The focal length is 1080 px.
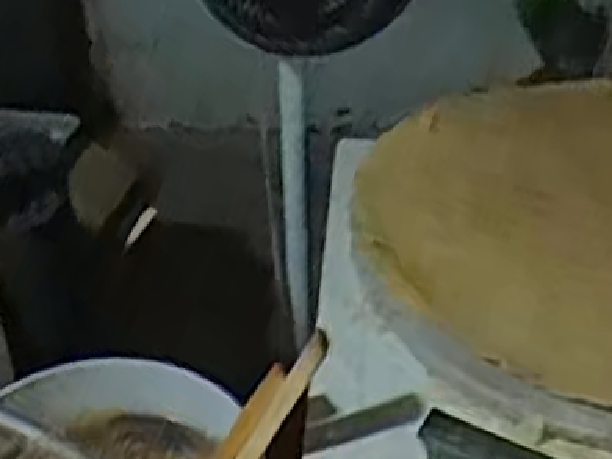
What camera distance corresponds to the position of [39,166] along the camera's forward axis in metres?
1.163

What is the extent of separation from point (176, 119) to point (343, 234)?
1743 mm

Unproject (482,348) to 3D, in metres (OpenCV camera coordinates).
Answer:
(0.178, 0.120, 1.100)

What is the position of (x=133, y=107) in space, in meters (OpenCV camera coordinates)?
(-0.466, -0.331, 2.905)

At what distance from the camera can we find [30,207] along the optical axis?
1133 mm

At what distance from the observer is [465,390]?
100.1cm

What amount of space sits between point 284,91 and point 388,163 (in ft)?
0.752

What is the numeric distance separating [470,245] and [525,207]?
2.91 inches

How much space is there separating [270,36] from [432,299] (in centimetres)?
39.0

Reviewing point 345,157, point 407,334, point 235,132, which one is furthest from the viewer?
point 235,132

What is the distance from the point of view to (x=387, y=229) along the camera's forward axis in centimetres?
116.8

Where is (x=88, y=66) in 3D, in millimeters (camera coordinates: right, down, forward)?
(-582, -436, 2861)

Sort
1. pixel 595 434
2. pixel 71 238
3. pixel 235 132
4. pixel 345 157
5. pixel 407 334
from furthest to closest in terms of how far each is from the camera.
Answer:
1. pixel 235 132
2. pixel 345 157
3. pixel 71 238
4. pixel 407 334
5. pixel 595 434

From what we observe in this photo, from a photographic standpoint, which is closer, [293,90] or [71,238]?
[71,238]

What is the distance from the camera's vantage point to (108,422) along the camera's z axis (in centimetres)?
104.8

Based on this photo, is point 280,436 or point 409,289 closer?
point 280,436

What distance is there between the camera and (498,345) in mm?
1103

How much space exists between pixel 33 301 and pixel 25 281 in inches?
1.12

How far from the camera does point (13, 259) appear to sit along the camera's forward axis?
3.754 ft

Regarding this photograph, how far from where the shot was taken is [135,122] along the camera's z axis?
290.4 centimetres

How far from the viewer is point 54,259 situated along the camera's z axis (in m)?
1.181

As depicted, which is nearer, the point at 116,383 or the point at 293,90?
the point at 116,383

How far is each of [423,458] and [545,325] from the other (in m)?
0.248
